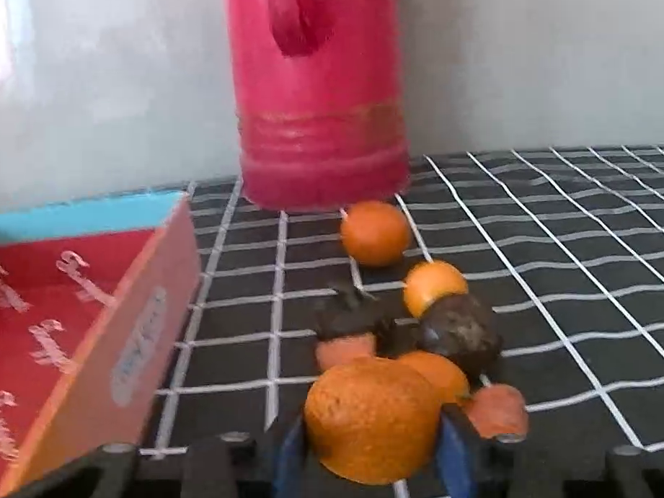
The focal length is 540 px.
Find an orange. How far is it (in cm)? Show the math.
Location: (370, 411)
Endpoints: (363, 483), (377, 358)
Span in pixels = sqrt((377 - 363)^2 + (483 - 358)^2) = 126 px
Actual span: about 3.2 cm
Depth = focal length * actual span / span in pixels = 540 * 3.2 / 126 = 13.7 cm
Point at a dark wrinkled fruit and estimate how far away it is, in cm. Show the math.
Location: (458, 327)
Endpoints: (426, 310), (500, 351)
Span in pixels = sqrt((500 - 426)^2 + (351 - 310)^2) = 85 px
Actual span: about 3.7 cm
Depth = focal length * actual span / span in pixels = 540 * 3.7 / 85 = 23.5 cm
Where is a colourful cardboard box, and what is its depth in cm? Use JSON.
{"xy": [21, 350], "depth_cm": 25.6}
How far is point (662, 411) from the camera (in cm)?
20.1
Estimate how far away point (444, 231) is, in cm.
37.4
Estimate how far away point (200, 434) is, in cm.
20.8
